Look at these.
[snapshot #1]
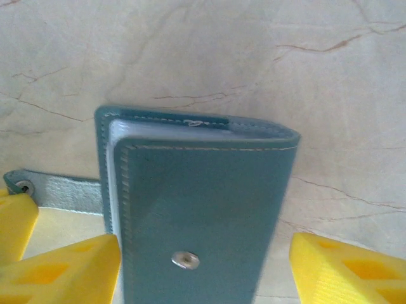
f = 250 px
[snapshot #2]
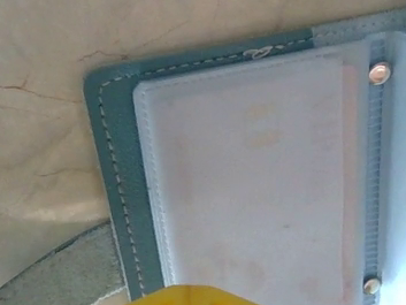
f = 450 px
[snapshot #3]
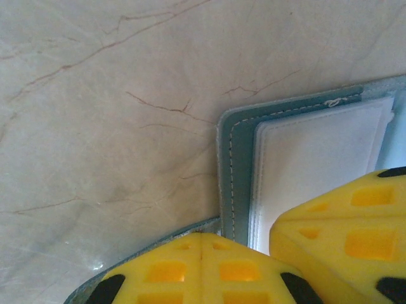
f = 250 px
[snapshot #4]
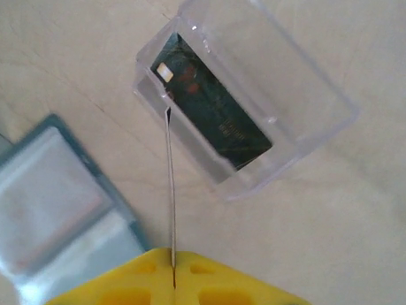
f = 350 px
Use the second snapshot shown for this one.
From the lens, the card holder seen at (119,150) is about 11 centimetres away.
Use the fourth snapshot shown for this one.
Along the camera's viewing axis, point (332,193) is 24 centimetres out.
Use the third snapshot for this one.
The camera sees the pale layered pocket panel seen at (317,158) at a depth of 9 centimetres.
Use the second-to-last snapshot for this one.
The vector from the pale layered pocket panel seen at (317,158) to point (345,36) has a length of 4 centimetres.
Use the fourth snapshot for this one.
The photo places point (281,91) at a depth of 24 centimetres.
